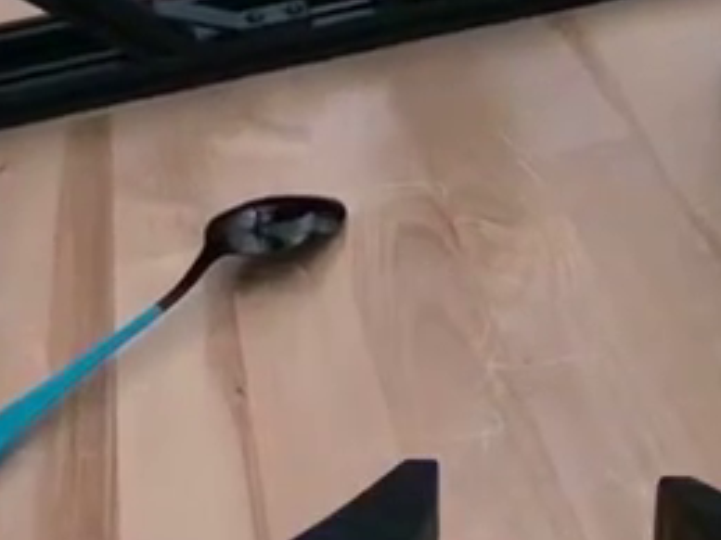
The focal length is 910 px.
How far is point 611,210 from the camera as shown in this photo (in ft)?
1.214

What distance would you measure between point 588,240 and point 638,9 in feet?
0.612

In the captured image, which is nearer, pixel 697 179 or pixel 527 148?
pixel 697 179

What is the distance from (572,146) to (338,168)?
0.107m

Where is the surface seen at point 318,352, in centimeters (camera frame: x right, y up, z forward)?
(-1.4, -3.1, 33.9)

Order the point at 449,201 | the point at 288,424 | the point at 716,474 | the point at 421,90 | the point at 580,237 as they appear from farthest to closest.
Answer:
the point at 421,90 > the point at 449,201 > the point at 580,237 > the point at 288,424 > the point at 716,474

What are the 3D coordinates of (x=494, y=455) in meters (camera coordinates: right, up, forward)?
(0.045, -0.061, 0.293)

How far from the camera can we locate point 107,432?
32.8cm

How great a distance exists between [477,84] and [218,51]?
13.2 cm

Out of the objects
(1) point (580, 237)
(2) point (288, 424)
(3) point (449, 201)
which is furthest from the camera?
(3) point (449, 201)

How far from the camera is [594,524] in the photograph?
0.267m

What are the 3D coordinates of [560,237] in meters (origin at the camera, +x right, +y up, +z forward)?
(0.082, 0.013, 0.362)

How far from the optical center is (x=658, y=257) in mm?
345

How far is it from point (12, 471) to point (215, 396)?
7.2 cm

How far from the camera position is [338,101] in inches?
18.09

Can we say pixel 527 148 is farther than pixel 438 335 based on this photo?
Yes

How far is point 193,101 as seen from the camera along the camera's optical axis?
47.8 cm

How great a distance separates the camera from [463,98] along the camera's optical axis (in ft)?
1.462

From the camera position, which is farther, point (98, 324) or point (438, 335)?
point (98, 324)

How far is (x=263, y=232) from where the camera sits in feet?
1.217

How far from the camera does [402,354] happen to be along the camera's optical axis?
13.04 inches

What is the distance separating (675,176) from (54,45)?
0.329 meters

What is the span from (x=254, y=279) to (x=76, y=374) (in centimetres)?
7.7
